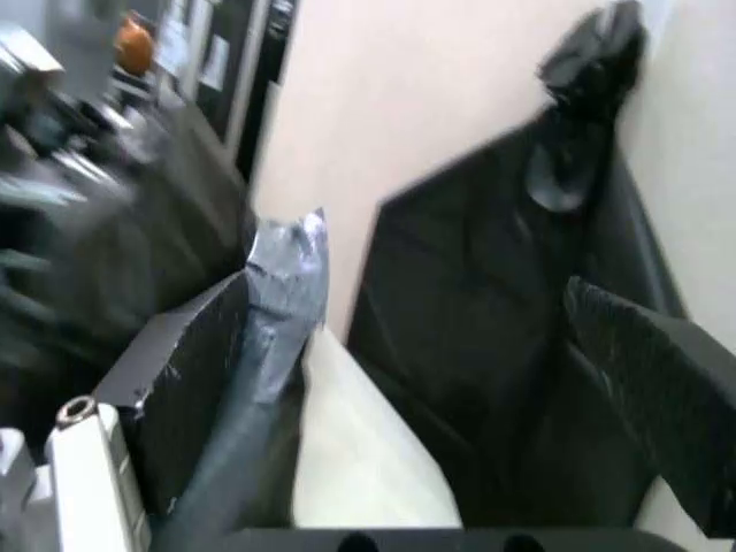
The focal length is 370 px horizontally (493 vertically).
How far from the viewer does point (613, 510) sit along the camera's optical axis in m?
0.230

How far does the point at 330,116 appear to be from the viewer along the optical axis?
59.9cm

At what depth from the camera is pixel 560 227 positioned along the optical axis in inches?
12.03

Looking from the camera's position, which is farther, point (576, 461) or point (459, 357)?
point (459, 357)

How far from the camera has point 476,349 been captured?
357 millimetres

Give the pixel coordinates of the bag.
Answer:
[275,299]

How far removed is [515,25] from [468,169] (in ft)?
0.410

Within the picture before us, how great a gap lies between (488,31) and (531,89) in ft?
0.264

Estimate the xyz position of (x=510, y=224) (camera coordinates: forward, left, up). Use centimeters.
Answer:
(33.8, -13.4, 3.8)

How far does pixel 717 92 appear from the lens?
0.248 m

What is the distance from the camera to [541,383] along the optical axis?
12.08 inches

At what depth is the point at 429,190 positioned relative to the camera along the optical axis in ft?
1.230

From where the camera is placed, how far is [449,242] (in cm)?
37.1

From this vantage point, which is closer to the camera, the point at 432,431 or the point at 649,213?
the point at 649,213

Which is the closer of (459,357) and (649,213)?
(649,213)

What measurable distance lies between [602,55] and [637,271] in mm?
116

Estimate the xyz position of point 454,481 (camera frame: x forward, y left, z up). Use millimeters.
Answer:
(364, -90, -147)

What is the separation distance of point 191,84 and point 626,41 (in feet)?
3.618
